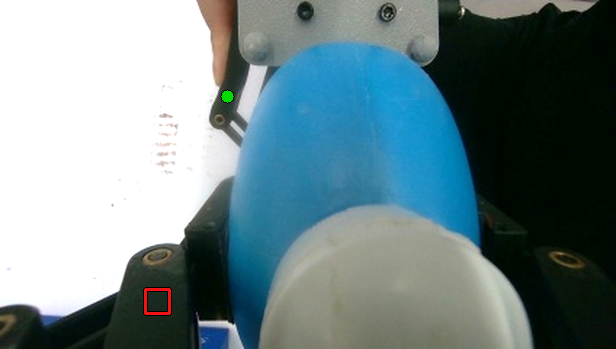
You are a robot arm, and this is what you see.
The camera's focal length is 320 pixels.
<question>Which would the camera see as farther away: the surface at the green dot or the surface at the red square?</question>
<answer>the surface at the green dot</answer>
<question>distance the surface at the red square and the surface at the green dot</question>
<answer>98 mm</answer>
